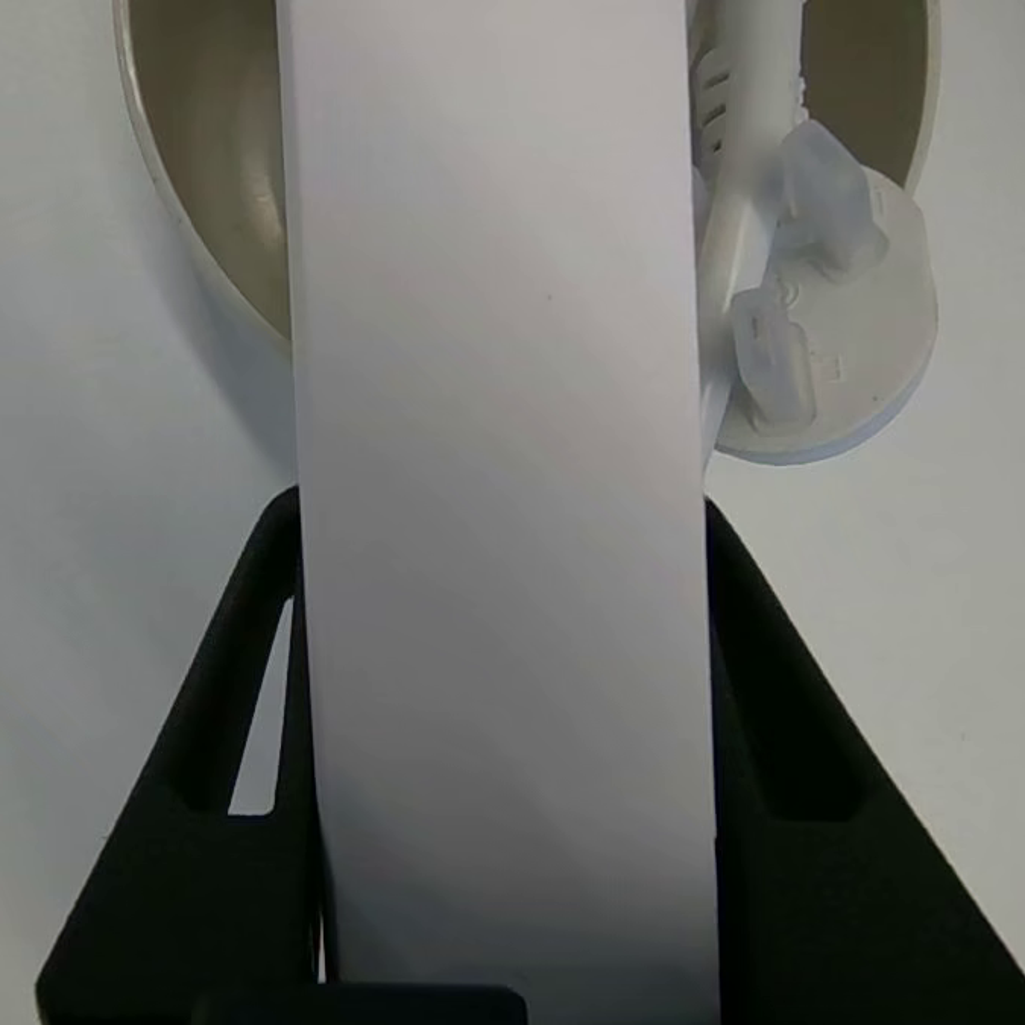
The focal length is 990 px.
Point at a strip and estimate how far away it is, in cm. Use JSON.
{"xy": [498, 500], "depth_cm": 8.0}
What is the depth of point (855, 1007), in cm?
6.9
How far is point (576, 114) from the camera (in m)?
0.078
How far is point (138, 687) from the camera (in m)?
0.192
